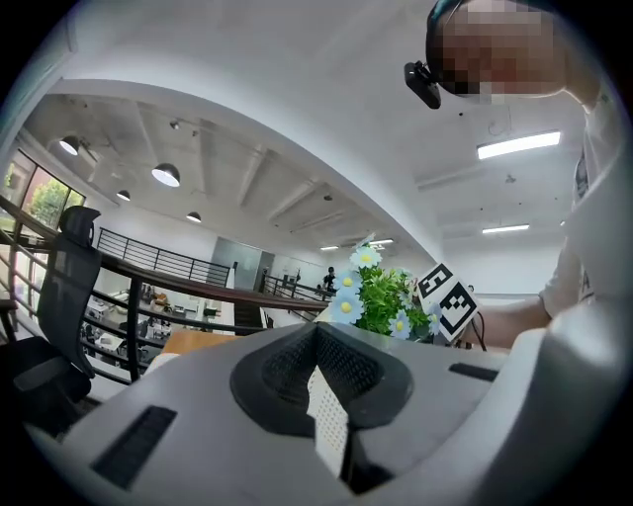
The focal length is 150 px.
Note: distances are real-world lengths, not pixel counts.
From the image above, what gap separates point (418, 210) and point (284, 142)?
275.6cm

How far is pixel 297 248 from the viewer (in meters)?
6.859

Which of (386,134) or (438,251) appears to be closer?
(386,134)

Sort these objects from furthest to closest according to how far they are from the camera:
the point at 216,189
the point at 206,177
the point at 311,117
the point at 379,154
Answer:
the point at 216,189, the point at 206,177, the point at 379,154, the point at 311,117

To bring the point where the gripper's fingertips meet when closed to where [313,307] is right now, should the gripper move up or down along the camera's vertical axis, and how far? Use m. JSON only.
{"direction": "down", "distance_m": 0.378}

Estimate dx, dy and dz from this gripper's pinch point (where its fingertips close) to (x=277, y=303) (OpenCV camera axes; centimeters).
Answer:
(-25.1, 29.4, 82.5)

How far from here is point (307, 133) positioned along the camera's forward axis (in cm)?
107.3

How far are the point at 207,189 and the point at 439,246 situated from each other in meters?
7.625

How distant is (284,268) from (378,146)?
18.584ft

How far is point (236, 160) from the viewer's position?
3174 mm

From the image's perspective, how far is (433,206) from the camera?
9.575 ft

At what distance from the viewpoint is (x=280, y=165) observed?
325.0 cm

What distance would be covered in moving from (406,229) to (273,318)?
14.316 feet

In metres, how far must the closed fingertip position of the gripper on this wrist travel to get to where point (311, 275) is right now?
6.812

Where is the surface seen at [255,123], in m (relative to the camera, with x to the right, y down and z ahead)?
(-0.417, -0.913, 0.826)

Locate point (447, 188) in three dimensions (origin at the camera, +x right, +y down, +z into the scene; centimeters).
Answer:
(276.0, -130.9, 235.3)

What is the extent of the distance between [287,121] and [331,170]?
561 mm

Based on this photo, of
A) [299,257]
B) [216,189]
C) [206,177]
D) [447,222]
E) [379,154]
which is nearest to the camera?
[379,154]

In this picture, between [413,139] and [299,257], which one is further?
[299,257]

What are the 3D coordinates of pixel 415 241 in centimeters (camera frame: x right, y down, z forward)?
(172.3, -16.2, 225.2)

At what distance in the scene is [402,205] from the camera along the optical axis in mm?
2040

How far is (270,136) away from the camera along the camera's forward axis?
941 millimetres

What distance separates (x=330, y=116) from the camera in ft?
4.280

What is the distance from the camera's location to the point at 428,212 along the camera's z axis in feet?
9.691

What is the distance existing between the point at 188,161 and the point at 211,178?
87.7cm

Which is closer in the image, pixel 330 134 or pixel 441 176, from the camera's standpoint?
pixel 330 134

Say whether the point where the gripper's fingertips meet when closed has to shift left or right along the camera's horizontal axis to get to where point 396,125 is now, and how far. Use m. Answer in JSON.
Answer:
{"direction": "right", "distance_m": 1.243}
